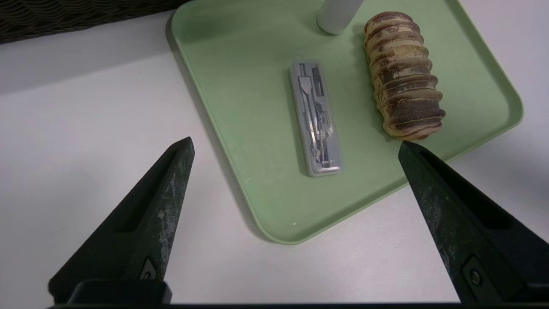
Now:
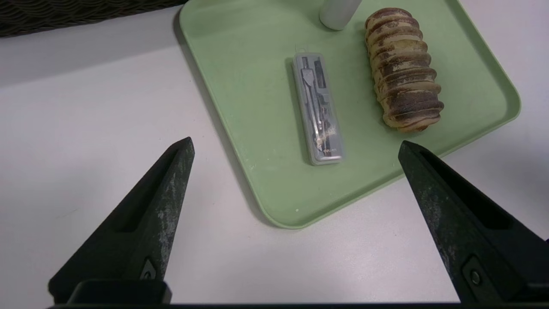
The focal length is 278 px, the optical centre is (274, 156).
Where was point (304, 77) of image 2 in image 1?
[301, 85]
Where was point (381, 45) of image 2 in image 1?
[380, 51]
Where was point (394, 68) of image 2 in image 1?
[395, 75]
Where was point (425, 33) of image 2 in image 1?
[425, 38]
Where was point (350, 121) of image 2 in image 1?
[349, 129]
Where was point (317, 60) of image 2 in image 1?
[315, 67]
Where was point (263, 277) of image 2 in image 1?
[260, 294]
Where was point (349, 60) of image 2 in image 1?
[348, 66]
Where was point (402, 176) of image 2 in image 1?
[403, 185]
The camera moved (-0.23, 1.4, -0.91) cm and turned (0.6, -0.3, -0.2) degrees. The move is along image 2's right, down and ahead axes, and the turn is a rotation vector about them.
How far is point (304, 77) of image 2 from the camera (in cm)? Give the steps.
Same point in image 1: (301, 85)
Lens distortion: small
With the camera's turn undone = (301, 85) rotated by (-0.6, 0.3, 0.2) degrees = (303, 88)
Disparity in y = 88 - 77 = 11 px
Pixels from centre = 88 - 156 = -68 px
Depth = (focal length × move down - pixels from centre × move ahead) / disparity = (278 × 1.4 - (-68) × (-0.91)) / 11 = (389.2 - 61.88) / 11 = 327.32 / 11 = 29.8 cm
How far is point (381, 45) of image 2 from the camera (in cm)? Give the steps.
Same point in image 1: (380, 51)
Lens distortion: small
With the camera's turn undone = (380, 51) rotated by (-0.6, 0.3, 0.2) degrees = (382, 54)
Disparity in y = 54 - 45 = 9 px, too small to triangulate
Estimated depth ≈ 30.9 cm
